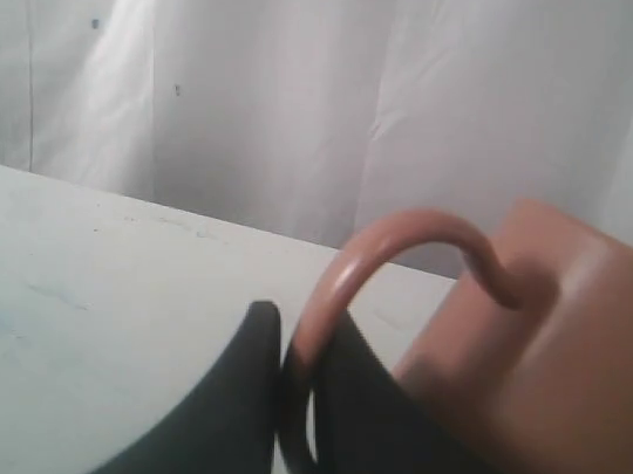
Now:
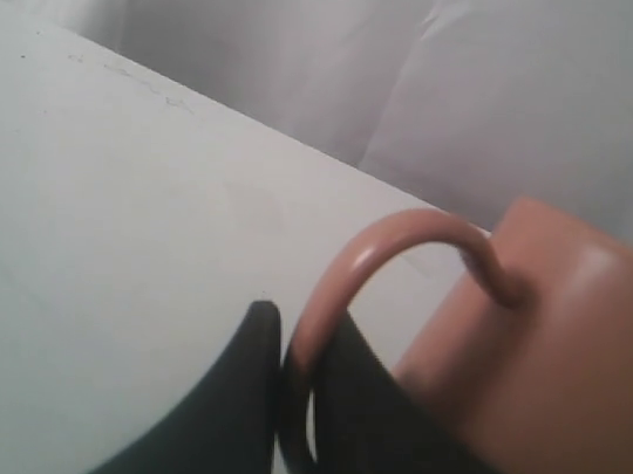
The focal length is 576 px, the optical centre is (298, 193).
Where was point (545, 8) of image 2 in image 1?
[457, 104]
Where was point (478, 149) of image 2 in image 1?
[438, 210]
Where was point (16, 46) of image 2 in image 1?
[89, 221]
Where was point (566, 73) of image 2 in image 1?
[486, 145]
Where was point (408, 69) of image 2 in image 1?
[370, 163]
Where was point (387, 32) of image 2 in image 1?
[348, 140]
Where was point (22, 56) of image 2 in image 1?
[95, 230]
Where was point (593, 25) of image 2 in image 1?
[495, 109]
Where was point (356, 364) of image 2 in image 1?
on the gripper
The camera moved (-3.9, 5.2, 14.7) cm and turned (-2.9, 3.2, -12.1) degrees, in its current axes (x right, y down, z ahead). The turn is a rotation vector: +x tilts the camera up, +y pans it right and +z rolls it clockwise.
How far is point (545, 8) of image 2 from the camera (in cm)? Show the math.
In image 1: (457, 104)
Lens distortion: small
Corrected for the turn = (457, 104) rotated by (2.9, -3.2, 12.1) degrees = (442, 107)
Shift in x = 442 − 545 = -103 px
Pixels from centre = 442 − 298 = 144 px
Depth = (focal length × move right − pixels from centre × move ahead) ÷ shift = (576 × (-3.9) − 144 × 14.7) ÷ (-103) = (-2246.4 − 2116.8) ÷ (-103) = -4363.2 ÷ (-103) = 42.4 cm
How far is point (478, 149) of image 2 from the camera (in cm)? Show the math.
In image 1: (438, 210)
Lens distortion: small
Corrected for the turn = (438, 210) rotated by (2.9, -3.2, 12.1) degrees = (401, 206)
Shift in x = 401 − 478 = -77 px
Pixels from centre = 401 − 298 = 103 px
Depth = (focal length × move right − pixels from centre × move ahead) ÷ shift = (576 × (-3.9) − 103 × 14.7) ÷ (-77) = (-2246.4 − 1514.1) ÷ (-77) = -3760.5 ÷ (-77) = 48.8 cm
